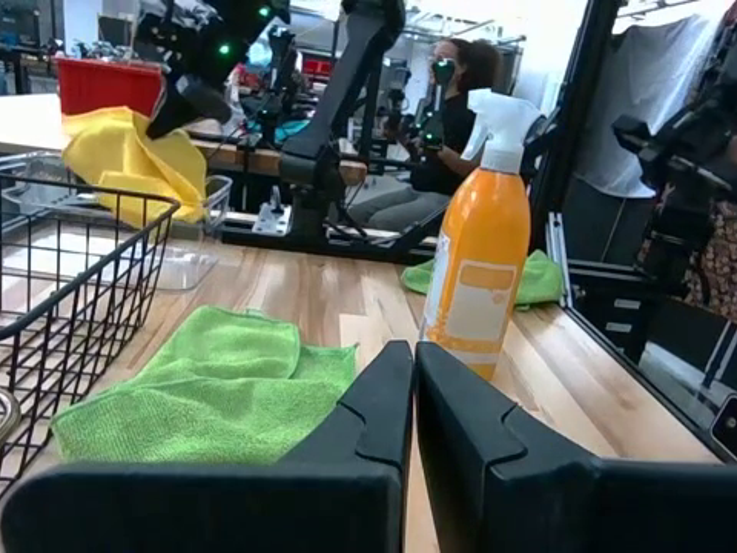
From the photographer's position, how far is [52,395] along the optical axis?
14.17 inches

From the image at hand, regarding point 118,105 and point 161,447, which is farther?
point 118,105

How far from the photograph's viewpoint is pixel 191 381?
36.8 centimetres

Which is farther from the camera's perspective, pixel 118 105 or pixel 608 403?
pixel 118 105

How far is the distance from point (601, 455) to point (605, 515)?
40.4 centimetres

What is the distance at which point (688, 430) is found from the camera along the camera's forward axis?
0.438 metres

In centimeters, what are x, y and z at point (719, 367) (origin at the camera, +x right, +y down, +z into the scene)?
(161.7, 42.1, 225.3)

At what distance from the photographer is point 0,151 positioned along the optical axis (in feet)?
4.149

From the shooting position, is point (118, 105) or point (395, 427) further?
point (118, 105)

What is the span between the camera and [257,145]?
178.5 centimetres

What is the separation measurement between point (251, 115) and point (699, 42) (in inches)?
87.75

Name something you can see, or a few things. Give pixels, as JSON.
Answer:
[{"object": "clear bin", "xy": [192, 264]}]

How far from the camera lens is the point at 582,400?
0.460 metres

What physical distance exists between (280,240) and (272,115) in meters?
1.277

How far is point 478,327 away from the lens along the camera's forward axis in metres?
0.450

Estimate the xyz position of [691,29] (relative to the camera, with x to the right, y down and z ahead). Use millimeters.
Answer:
(1657, -1264, 2519)

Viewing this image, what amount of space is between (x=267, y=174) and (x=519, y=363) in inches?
53.98

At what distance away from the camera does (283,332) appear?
49.0cm
